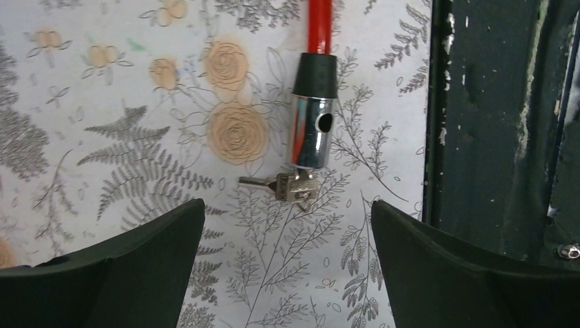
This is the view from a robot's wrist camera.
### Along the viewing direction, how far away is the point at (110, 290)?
That's 72mm.

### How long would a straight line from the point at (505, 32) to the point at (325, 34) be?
Straight line: 93mm.

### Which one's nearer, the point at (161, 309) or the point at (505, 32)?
The closer one is the point at (161, 309).

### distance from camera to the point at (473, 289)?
It's 66mm away.

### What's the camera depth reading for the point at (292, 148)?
That's 166mm.

